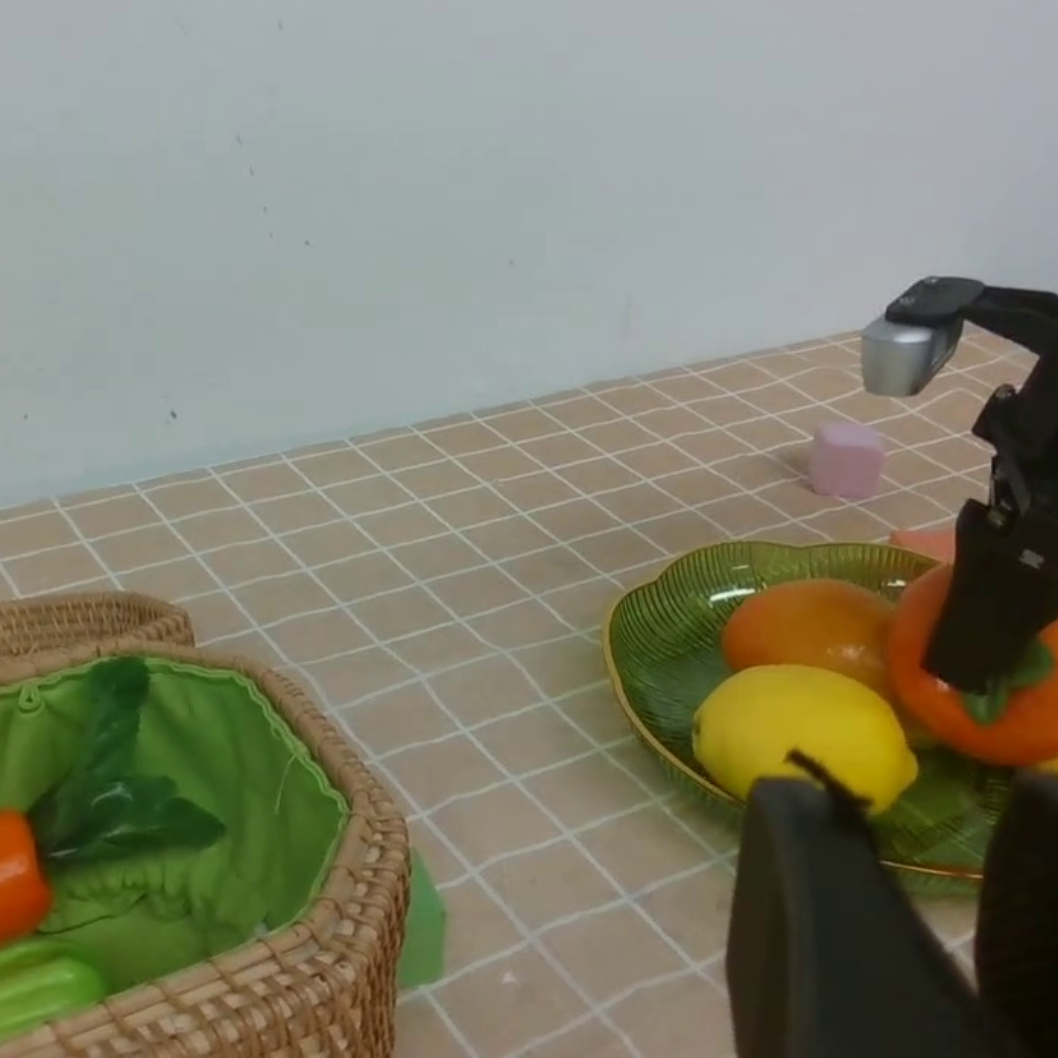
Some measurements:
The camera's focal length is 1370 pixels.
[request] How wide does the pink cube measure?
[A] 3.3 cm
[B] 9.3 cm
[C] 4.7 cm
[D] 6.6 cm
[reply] [C] 4.7 cm
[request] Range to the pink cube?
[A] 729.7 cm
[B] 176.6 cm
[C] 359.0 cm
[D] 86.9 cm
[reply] [D] 86.9 cm
